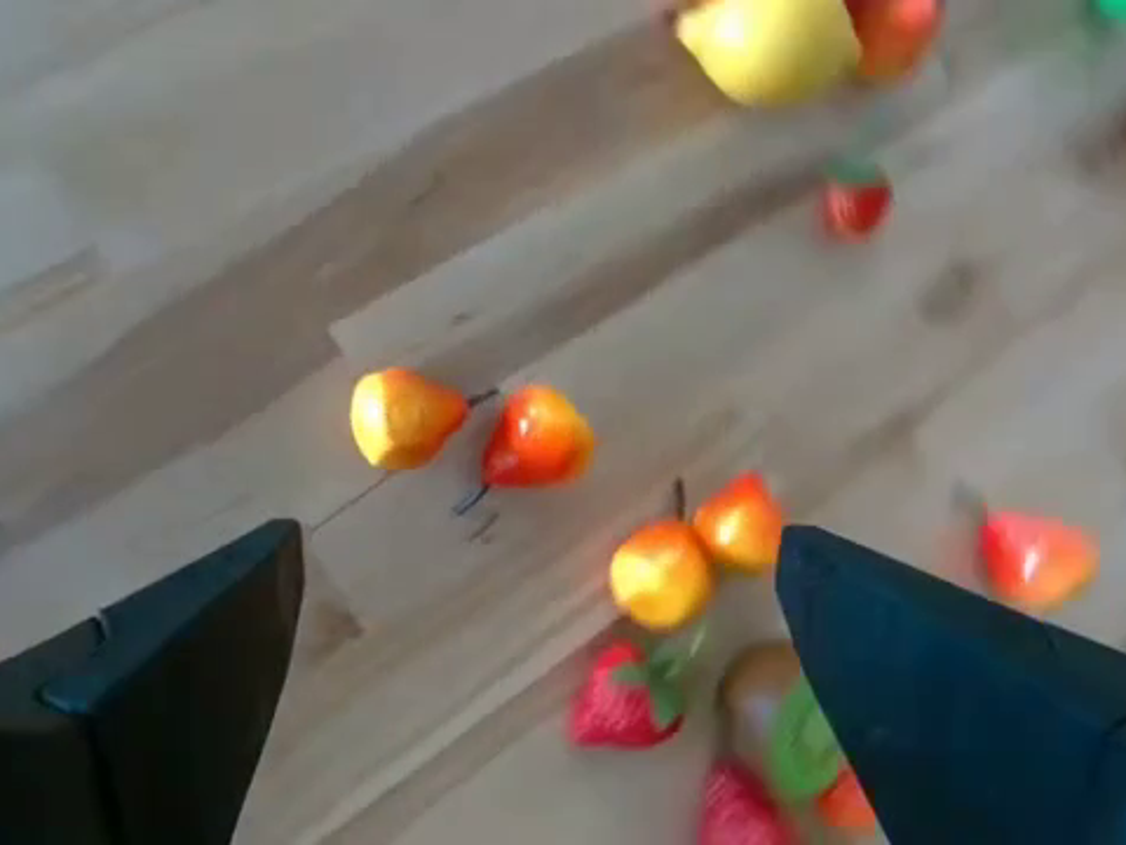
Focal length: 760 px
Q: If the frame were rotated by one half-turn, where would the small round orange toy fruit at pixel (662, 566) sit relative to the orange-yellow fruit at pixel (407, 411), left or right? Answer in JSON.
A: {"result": "left"}
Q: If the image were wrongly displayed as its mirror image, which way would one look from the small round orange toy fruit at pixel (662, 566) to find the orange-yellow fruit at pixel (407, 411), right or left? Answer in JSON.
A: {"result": "right"}
